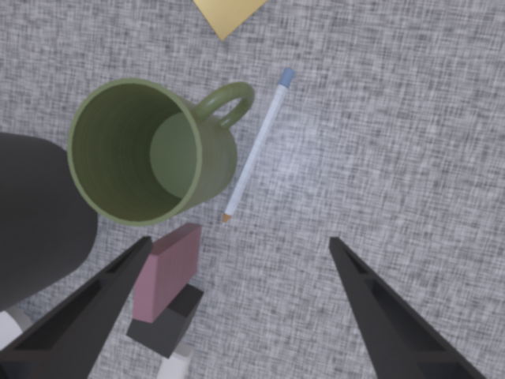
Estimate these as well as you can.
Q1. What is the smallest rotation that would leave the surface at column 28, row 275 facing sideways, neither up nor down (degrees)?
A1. 1°

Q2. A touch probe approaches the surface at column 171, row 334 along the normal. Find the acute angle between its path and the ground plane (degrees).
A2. 90°

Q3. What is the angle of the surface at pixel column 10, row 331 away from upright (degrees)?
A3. 90°

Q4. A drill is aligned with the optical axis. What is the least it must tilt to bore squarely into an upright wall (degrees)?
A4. 79°

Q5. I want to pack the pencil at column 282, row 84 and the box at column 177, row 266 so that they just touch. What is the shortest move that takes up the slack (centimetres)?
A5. 2.1 cm

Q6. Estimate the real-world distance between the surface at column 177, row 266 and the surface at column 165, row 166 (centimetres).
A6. 9.4 cm

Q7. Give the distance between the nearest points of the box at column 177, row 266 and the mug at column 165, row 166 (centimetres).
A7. 2.0 cm

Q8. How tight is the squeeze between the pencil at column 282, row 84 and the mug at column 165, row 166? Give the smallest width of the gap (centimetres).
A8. 0.5 cm

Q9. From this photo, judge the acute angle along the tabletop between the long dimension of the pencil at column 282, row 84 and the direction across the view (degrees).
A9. 66°

